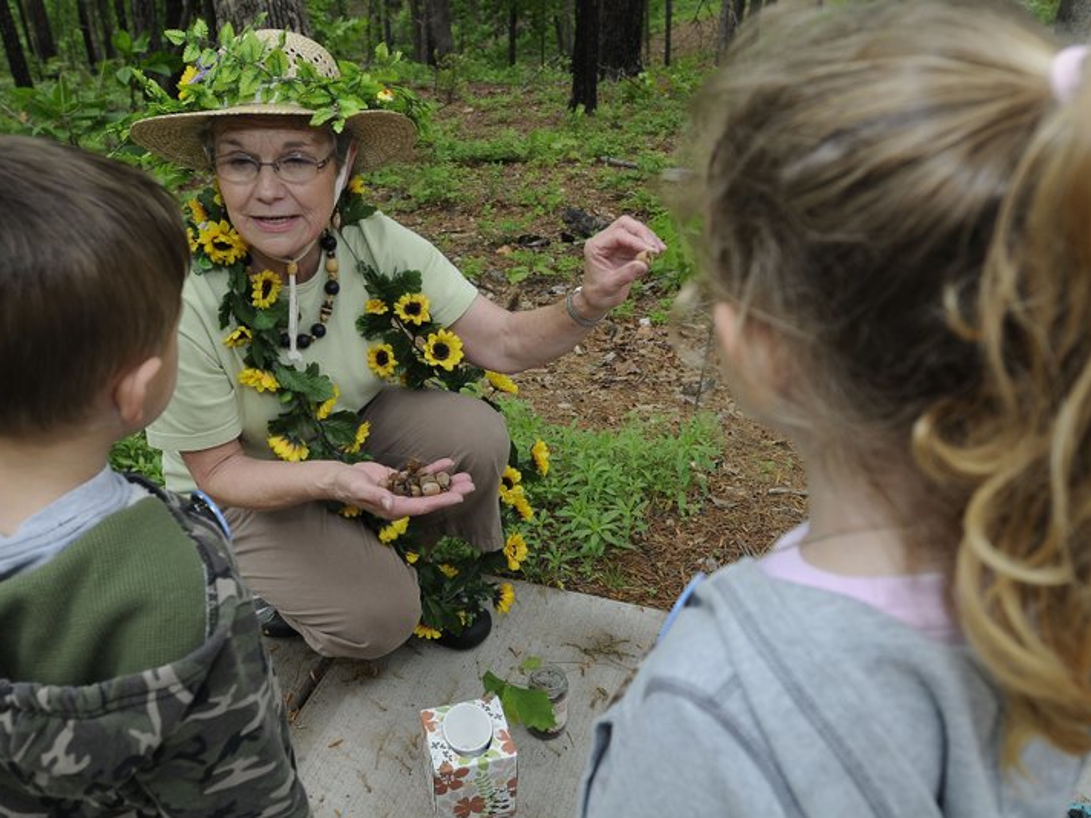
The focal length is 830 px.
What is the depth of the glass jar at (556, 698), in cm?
216.2
